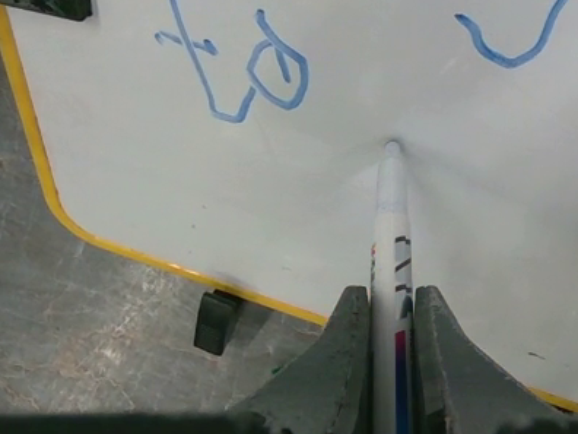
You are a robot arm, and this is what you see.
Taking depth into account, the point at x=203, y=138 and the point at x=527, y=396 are 156 mm apart.
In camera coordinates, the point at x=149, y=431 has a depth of 35 mm.
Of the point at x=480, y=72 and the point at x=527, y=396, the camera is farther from the point at x=480, y=72.
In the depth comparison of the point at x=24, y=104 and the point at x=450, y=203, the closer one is the point at x=450, y=203.
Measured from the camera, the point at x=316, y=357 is 100 mm away.
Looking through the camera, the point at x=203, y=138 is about 215 mm away.
